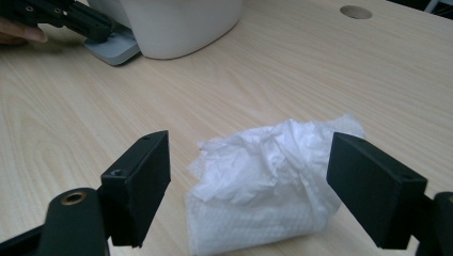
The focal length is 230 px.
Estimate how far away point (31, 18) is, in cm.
23.3
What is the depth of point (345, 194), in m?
0.089
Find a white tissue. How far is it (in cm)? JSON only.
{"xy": [263, 200], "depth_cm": 14.1}
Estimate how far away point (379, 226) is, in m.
0.071
